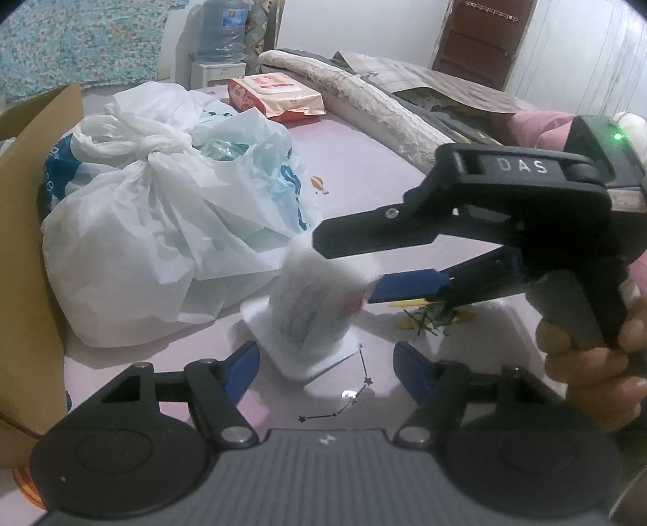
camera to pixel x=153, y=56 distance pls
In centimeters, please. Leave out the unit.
118.3
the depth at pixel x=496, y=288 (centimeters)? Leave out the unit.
16.7
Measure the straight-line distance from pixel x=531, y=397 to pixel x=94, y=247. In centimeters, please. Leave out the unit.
19.8
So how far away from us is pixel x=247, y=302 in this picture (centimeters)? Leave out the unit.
20.2
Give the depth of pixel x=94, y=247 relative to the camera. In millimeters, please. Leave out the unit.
125
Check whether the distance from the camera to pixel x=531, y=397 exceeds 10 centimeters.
No
